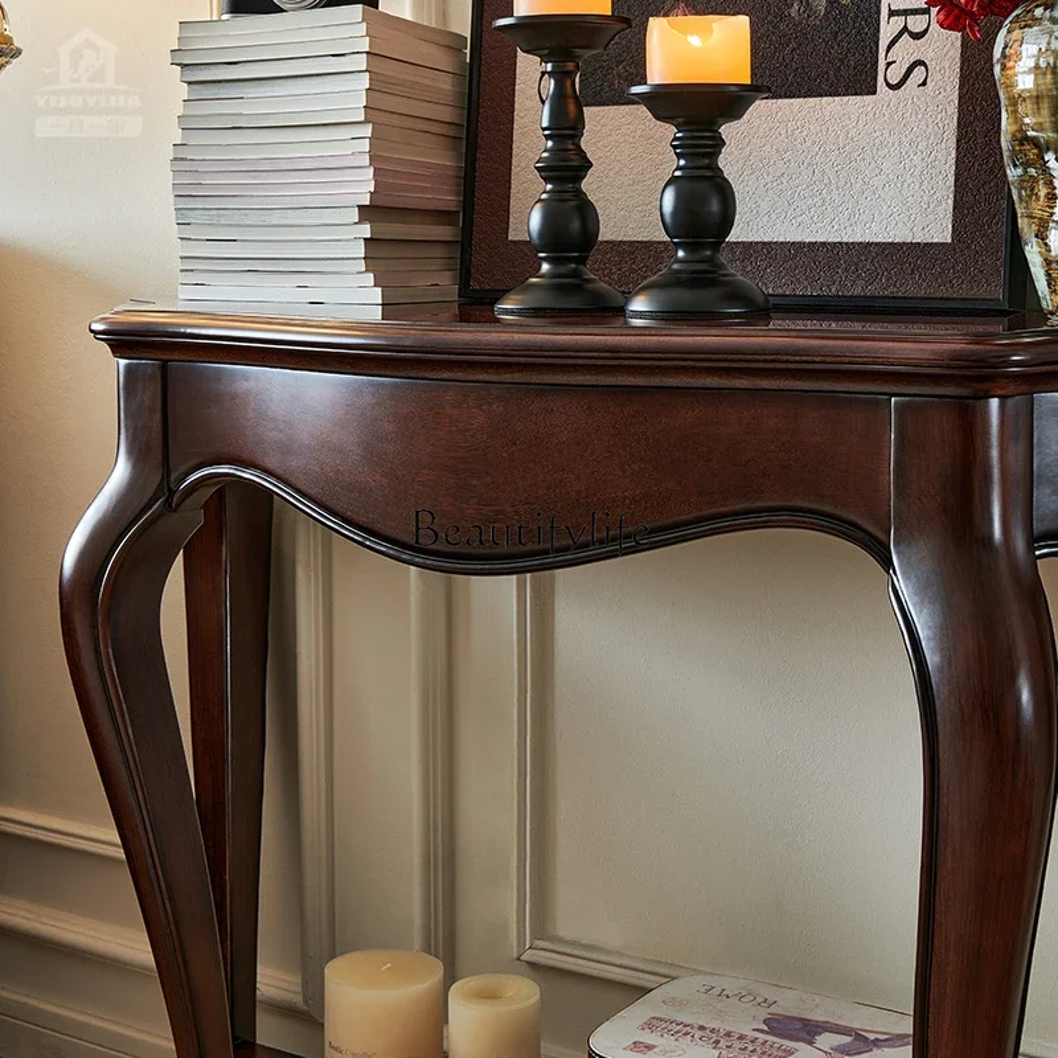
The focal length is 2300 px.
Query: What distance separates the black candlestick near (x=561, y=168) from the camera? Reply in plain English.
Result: Seen from the camera, the black candlestick near (x=561, y=168) lies at a depth of 1.75 metres.
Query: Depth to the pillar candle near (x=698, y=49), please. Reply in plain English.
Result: The distance between the lens and the pillar candle near (x=698, y=49) is 1.62 metres.
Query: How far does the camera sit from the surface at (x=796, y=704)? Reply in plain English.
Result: Looking through the camera, the surface at (x=796, y=704) is about 1.97 metres away.
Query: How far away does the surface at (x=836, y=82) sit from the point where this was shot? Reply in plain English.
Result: The range from the camera to the surface at (x=836, y=82) is 1.82 metres.
